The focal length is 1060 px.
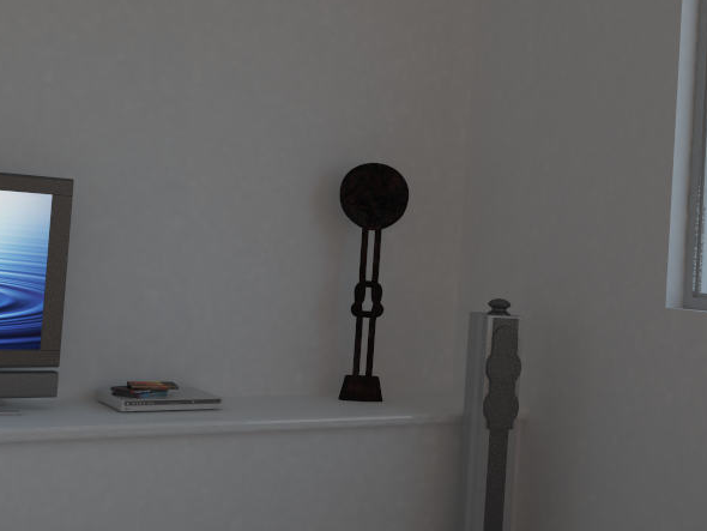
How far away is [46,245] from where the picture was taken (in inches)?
170

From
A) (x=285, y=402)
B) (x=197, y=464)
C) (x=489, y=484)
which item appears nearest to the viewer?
(x=197, y=464)

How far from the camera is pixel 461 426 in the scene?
194 inches

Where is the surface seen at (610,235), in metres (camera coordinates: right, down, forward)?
(1.13, -0.13, 4.60)

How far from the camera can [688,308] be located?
4.32 meters

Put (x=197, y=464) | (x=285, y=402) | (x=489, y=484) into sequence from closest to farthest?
1. (x=197, y=464)
2. (x=489, y=484)
3. (x=285, y=402)

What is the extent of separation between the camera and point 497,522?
182 inches

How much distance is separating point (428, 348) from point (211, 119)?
1634mm

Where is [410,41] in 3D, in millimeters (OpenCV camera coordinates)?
(290, -1148, 5395)

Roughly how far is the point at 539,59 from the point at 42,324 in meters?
2.57

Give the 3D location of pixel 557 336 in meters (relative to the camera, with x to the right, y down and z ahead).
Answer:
(0.95, 0.33, 4.88)

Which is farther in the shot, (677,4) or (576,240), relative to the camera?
(576,240)

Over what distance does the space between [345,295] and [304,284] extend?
23 centimetres

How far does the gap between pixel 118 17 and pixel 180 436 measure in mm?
1821

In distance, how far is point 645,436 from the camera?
4369 millimetres

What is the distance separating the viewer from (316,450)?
4.55m

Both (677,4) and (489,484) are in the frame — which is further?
(489,484)

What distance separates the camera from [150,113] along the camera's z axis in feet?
15.6

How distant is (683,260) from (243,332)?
203cm

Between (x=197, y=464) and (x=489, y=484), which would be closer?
(x=197, y=464)

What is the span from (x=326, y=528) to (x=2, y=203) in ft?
6.13

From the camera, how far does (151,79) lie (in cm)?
476

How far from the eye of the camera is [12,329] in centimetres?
429
